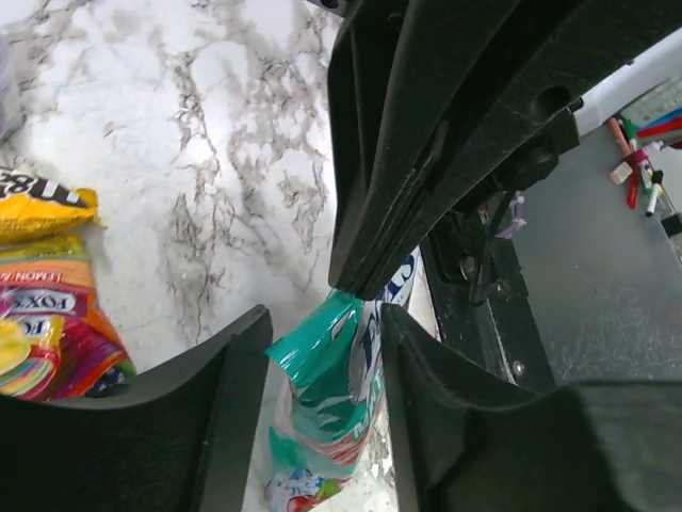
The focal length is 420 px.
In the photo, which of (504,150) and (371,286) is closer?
(504,150)

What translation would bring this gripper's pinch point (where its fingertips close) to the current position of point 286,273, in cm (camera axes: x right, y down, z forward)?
(-3.6, -1.0, 16.0)

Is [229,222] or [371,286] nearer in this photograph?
[371,286]

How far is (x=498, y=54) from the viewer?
9.0 centimetres

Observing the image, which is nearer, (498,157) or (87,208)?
(498,157)

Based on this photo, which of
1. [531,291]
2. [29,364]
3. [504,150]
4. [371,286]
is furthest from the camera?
[531,291]

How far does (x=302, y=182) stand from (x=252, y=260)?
8.9 centimetres

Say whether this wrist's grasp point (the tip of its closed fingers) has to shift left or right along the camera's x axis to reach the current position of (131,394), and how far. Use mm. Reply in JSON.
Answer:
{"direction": "left", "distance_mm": 29}

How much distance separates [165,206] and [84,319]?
102 mm

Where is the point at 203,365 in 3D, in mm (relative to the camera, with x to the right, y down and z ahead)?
(-30, 22, 88)

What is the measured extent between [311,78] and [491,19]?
14.46 inches

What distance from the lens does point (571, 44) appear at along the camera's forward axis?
8.1 centimetres

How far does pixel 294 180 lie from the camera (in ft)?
1.146

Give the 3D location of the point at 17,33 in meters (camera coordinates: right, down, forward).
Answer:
(-0.228, -0.158, 0.288)

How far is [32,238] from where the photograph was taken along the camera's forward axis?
8.70 inches

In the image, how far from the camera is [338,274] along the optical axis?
134mm

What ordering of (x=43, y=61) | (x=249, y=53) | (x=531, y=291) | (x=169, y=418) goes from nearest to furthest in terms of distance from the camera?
1. (x=169, y=418)
2. (x=43, y=61)
3. (x=249, y=53)
4. (x=531, y=291)

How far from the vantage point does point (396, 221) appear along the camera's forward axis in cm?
11.6

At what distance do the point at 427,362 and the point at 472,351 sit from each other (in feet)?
0.962

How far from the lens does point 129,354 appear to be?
0.783 ft

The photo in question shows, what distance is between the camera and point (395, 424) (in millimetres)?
113

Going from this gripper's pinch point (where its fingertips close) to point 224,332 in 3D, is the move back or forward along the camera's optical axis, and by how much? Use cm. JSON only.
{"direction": "back", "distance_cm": 3.8}

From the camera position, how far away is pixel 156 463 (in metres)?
0.059

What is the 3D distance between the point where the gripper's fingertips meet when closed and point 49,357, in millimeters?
142

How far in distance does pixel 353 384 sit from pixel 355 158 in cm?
7.7

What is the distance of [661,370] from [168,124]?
0.582 meters

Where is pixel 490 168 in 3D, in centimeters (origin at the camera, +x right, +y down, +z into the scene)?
(3.7, -2.4, 10.6)
